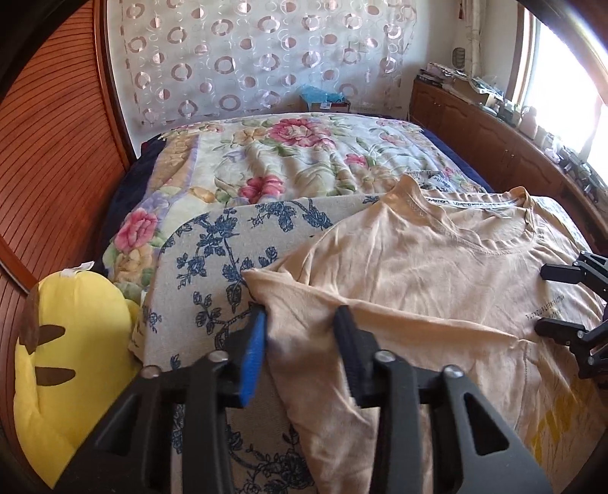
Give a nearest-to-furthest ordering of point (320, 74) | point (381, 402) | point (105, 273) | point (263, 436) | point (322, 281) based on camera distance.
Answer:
point (381, 402)
point (263, 436)
point (322, 281)
point (105, 273)
point (320, 74)

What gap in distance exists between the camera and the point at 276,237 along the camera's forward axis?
167 millimetres

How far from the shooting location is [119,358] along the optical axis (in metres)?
0.219

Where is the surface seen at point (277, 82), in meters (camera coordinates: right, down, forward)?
(-0.183, -1.257, 1.392)

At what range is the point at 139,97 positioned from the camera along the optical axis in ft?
3.742

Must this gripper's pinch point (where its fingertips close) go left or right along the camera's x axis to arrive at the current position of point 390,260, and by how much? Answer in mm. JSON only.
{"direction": "right", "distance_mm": 58}

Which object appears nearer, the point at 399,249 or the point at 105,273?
the point at 399,249

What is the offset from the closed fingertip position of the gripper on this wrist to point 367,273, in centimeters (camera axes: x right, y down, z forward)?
(4.0, -2.2, 0.9)

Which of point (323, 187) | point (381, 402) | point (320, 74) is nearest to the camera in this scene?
point (381, 402)

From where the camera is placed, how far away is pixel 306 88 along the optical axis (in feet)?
4.794

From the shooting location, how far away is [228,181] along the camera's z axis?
2.146 feet

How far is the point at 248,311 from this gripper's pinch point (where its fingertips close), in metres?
0.031

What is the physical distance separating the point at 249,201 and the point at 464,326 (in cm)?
55.9

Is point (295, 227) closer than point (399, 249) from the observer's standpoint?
No

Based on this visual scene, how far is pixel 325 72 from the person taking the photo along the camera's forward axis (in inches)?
54.46

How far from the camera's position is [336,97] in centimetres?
146.8

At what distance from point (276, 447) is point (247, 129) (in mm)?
1068

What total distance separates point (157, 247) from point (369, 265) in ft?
1.381

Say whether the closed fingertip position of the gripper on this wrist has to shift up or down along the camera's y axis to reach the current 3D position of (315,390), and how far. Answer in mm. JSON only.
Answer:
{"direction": "down", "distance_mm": 29}

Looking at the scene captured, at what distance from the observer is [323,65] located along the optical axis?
1.346 m

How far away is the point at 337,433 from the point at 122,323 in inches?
12.50

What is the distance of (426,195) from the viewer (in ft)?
0.661

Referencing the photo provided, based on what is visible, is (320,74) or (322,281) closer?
(322,281)

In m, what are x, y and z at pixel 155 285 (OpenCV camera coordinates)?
(-0.101, 0.022, 0.138)

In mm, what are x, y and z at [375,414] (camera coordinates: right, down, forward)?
(34, 76, 87)

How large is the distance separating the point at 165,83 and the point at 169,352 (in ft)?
6.208

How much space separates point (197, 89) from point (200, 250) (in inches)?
69.57
